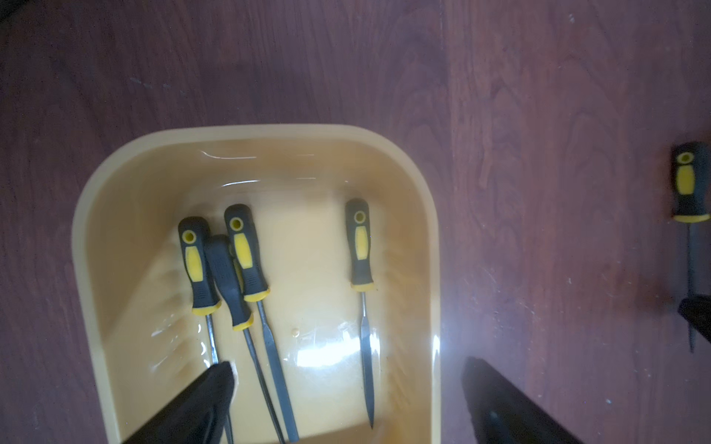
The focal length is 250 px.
- the yellow tray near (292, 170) left-right relation to gripper: left
- forward gap from fingertips along the gripper's pointing direction to the yellow tray: 11.1 cm
- the yellow tray vertical displacement from fingertip boresight, wrist camera: 4.2 cm up
